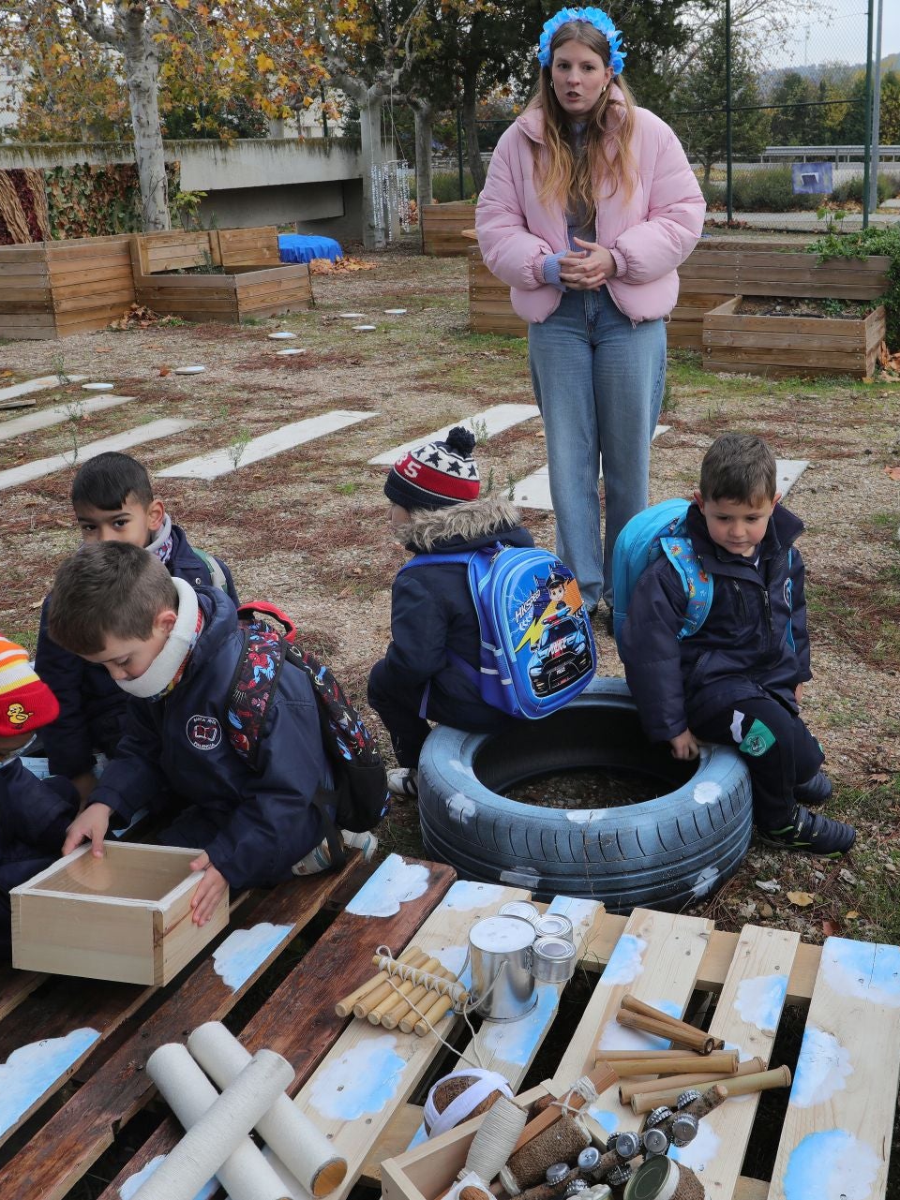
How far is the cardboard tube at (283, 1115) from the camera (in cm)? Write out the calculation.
Edge pixels: (198, 1027), (337, 1188)
Actual size ≈ 34.6 cm
Size in pixels = √((337 - 198)² + (1188 - 1027)²) = 213 px
Focal length ≈ 1190 px
Depth = focal length · actual size / size in pixels = 1190 · 34.6 / 213 = 193.3 cm
